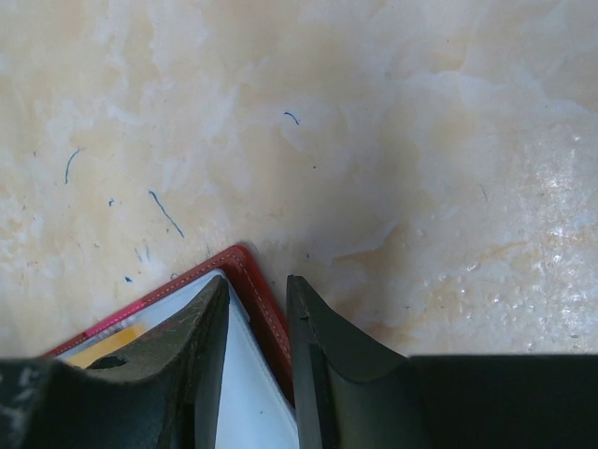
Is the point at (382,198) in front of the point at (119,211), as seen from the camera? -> Yes.
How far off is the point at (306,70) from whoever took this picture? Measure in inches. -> Looks like 5.5 in.
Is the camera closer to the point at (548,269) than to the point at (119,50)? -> Yes.
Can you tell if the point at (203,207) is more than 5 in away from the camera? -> Yes.
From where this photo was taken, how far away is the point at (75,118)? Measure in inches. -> It's 6.8 in away.
